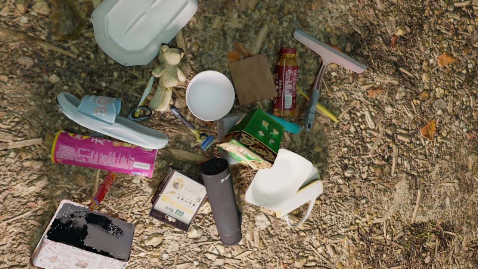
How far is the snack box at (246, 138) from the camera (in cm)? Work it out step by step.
Opposite edges: (229, 130), (274, 162)
Real span across the line of sight: about 12.5 cm
Apparent span = sqrt((274 - 229)^2 + (162 - 130)^2) = 55 px
Focal length: about 340 px
Depth = focal length * real span / apparent span = 340 * 12.5 / 55 = 77.3 cm
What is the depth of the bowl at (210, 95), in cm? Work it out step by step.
Opposite edges: (210, 70), (210, 121)
Real span across the line of sight: about 12.3 cm
Apparent span = 121 - 70 = 51 px
Depth = focal length * real span / apparent span = 340 * 12.3 / 51 = 82.0 cm
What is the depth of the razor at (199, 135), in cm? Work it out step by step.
Opposite edges: (169, 108), (213, 142)
Real span across the line of sight: about 13.9 cm
Apparent span = sqrt((213 - 169)^2 + (142 - 108)^2) = 56 px
Depth = focal length * real span / apparent span = 340 * 13.9 / 56 = 84.4 cm
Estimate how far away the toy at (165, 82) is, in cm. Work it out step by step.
Opposite edges: (165, 44), (160, 111)
Real span across the line of sight: about 15.8 cm
Apparent span = sqrt((165 - 160)^2 + (111 - 44)^2) = 67 px
Depth = focal length * real span / apparent span = 340 * 15.8 / 67 = 80.2 cm
